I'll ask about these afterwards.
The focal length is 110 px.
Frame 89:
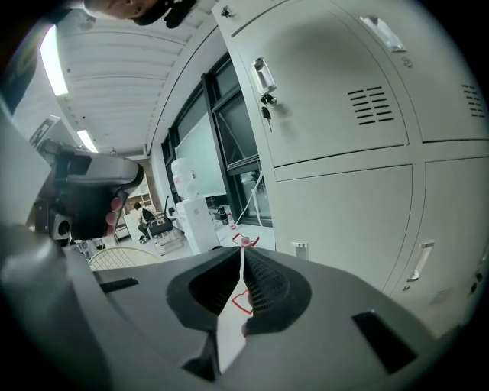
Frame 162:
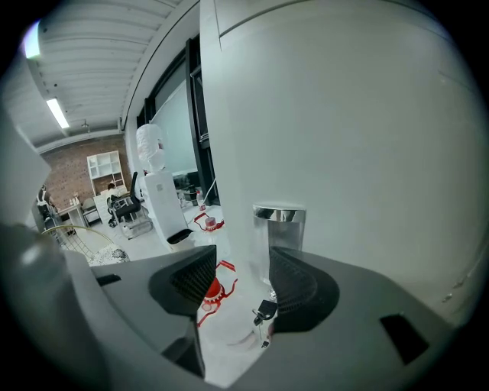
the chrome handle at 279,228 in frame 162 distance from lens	0.096m
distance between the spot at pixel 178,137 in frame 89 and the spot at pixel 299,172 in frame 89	2.991m
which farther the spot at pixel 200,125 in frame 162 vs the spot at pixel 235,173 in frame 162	the spot at pixel 200,125 in frame 162
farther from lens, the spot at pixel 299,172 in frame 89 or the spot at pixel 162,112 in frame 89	the spot at pixel 162,112 in frame 89
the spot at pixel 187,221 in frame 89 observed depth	1.180m
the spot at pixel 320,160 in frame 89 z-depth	0.179m
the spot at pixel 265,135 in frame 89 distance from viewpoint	0.237m
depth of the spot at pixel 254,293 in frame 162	0.153m
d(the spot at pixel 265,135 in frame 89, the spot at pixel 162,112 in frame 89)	2.807m
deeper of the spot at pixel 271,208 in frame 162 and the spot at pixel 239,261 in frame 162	the spot at pixel 239,261 in frame 162
